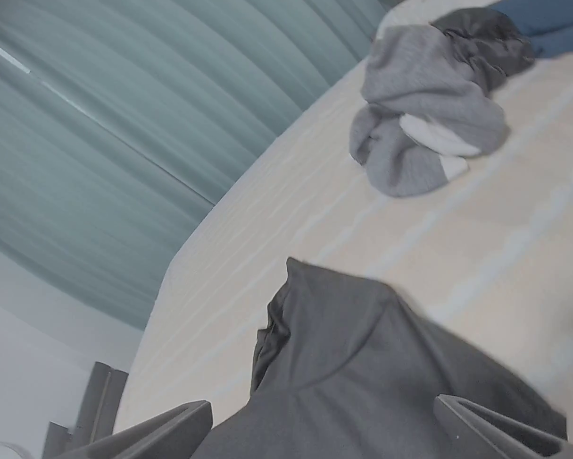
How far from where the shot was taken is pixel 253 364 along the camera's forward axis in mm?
234

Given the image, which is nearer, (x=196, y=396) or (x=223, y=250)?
(x=196, y=396)

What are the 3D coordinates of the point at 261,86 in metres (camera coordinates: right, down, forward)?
(-0.150, -0.812, 1.331)

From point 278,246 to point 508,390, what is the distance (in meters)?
0.355

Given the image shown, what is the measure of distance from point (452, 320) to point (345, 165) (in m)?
0.318

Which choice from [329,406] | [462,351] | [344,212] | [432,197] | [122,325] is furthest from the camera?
[122,325]

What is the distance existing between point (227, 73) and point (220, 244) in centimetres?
109.7

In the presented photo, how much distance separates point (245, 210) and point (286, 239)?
35.8 centimetres

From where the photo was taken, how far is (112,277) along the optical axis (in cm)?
194.6

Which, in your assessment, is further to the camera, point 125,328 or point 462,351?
point 125,328

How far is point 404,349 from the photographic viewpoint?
0.141 meters

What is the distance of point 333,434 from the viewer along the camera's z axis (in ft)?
0.457

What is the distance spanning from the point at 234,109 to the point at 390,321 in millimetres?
1491

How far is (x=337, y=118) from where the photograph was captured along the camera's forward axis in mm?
626

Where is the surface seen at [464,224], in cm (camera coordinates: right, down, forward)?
(14.8, -1.1, 17.4)

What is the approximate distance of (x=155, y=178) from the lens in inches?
61.26

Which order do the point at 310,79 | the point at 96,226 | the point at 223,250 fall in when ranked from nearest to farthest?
the point at 223,250
the point at 310,79
the point at 96,226

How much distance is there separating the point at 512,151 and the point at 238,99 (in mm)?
1441

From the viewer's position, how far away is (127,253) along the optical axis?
6.021 feet

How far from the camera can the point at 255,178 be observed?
94.4 cm

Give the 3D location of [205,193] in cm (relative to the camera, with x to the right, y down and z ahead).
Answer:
(-52.8, -24.5, 160.8)

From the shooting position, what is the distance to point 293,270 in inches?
11.60

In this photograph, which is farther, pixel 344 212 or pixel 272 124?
pixel 272 124
